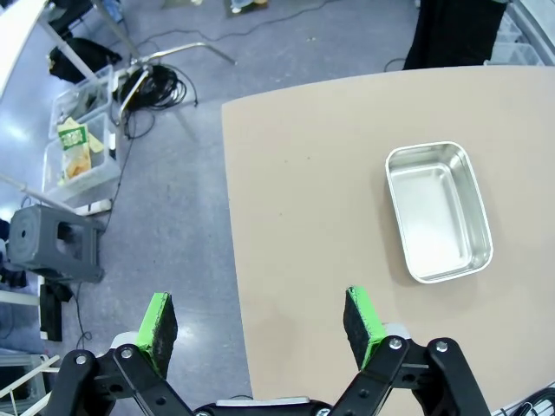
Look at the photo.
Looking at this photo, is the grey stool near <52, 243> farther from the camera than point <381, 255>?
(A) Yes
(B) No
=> (A) Yes
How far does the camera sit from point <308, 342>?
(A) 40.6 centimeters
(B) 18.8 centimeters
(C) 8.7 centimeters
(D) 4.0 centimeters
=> (A) 40.6 centimeters
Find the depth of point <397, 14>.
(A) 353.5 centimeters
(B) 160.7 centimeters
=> (B) 160.7 centimeters
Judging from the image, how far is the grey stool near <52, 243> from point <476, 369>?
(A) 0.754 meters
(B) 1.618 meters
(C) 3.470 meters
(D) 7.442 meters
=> (B) 1.618 meters
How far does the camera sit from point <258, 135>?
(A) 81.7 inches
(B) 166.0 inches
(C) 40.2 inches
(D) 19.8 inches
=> (D) 19.8 inches
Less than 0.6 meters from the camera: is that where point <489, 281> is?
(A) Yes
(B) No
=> (A) Yes
